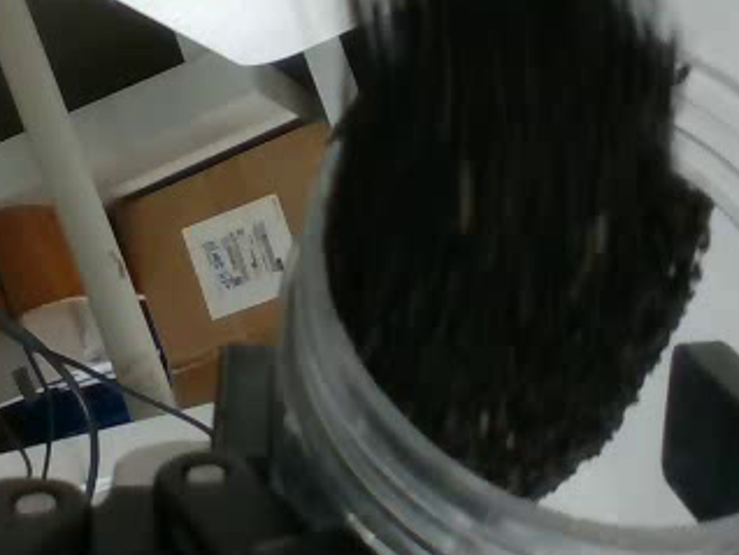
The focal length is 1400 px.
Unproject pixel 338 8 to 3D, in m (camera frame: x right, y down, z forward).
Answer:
(-0.017, -0.146, 0.758)

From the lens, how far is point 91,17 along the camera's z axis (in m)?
1.32

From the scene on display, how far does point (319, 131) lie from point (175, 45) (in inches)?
7.22

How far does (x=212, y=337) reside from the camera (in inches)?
51.93

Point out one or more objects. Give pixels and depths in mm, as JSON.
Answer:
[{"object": "cardboard box", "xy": [219, 247], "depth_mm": 1323}]

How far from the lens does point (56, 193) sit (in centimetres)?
112.7

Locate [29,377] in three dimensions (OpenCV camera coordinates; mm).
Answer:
(-288, 85, 1178)

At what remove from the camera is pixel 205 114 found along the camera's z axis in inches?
46.58

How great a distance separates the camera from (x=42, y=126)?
3.731 feet

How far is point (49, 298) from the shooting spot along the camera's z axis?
115.2cm

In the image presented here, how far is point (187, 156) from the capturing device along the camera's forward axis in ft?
4.20

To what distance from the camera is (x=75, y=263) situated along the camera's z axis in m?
1.14
